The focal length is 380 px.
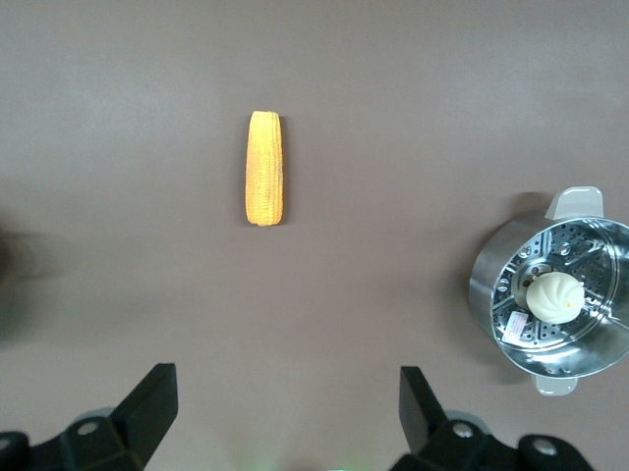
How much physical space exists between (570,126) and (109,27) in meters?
0.660

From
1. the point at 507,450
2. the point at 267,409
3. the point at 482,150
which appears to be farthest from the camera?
the point at 267,409

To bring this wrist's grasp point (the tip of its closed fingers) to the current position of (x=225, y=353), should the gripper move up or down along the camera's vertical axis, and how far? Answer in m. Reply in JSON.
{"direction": "down", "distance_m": 0.131}

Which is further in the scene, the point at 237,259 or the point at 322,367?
the point at 322,367

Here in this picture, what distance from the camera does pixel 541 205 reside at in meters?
0.576

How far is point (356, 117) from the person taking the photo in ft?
1.770

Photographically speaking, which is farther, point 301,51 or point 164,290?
point 164,290

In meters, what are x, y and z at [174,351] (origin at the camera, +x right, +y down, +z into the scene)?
(-0.233, 0.188, 0.618)

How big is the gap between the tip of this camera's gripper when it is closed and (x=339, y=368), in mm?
497

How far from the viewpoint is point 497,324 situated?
0.615 meters

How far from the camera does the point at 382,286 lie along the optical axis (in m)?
0.600

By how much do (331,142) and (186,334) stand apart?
379mm

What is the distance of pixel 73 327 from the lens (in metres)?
0.603

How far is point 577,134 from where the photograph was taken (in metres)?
0.552

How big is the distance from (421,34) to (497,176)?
0.230 meters

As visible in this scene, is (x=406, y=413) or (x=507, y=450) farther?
(x=406, y=413)

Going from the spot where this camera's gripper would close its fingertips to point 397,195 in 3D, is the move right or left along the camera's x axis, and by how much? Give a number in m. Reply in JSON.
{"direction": "right", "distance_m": 0.131}

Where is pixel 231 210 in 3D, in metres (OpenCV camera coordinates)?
(-0.127, -0.040, 0.566)

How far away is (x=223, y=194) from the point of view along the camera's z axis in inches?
22.07

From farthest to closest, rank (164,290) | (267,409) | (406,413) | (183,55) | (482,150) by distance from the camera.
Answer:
(267,409) > (164,290) > (482,150) > (183,55) > (406,413)

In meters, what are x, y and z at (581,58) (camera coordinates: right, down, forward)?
(0.370, -0.251, 0.527)

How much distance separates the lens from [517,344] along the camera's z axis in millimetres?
619

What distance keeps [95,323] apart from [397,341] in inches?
19.18

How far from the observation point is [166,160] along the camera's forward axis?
54.7 cm

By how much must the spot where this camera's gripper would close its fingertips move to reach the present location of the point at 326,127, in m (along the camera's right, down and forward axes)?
(0.025, -0.217, 0.378)

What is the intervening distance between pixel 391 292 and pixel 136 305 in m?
0.404

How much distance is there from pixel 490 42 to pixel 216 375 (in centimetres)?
65.3
